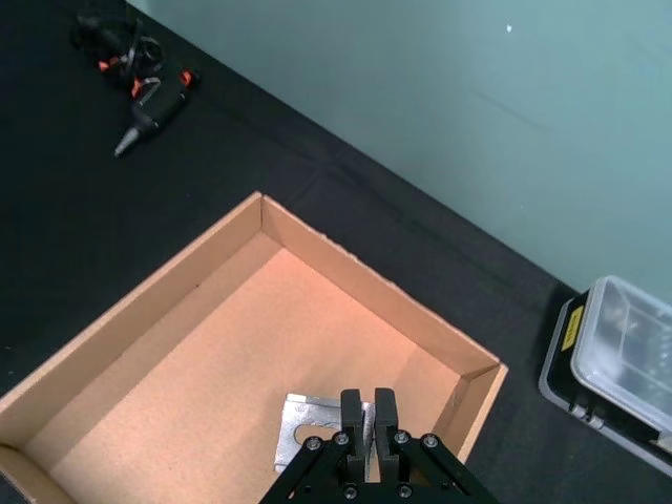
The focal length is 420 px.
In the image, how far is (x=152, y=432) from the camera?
23.3cm

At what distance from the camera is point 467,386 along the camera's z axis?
0.277 metres

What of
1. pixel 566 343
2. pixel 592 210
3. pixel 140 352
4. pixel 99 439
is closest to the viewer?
pixel 99 439

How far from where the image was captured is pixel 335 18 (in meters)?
0.629

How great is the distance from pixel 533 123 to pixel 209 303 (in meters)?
0.487

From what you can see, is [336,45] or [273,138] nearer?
[273,138]

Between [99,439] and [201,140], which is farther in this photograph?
[201,140]

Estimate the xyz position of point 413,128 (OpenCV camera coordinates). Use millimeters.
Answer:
(128, -204, 675)

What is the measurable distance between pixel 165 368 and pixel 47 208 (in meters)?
0.155

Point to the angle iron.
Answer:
[295,443]

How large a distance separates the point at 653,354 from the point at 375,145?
0.568 meters

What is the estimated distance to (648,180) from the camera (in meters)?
0.506

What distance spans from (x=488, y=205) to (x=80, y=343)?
622 millimetres

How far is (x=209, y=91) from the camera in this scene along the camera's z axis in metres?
0.395

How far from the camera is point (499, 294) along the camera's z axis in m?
0.330

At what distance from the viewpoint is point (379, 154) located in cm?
76.3

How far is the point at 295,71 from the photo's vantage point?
0.754 meters

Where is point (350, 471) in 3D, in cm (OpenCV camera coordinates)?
(0.5, 7.0, 13.1)
